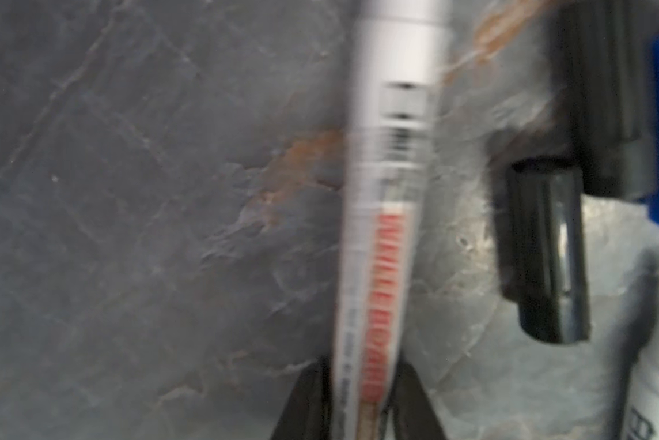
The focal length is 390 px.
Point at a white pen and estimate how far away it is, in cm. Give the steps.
Pixel: (402, 34)
Endpoints: (346, 176), (424, 189)
Size in the image = √((424 - 346)² + (189 - 176)²) = 79 px
Physical size ≈ 1.5 cm
Distance = focal length × physical size / size in the image = 390 × 1.5 / 79 = 7.4 cm
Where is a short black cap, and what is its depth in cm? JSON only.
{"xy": [605, 24], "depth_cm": 6.7}
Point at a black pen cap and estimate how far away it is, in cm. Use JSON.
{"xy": [544, 180], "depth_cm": 7.3}
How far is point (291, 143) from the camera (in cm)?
8.2
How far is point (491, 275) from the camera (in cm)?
8.9
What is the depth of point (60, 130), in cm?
8.2
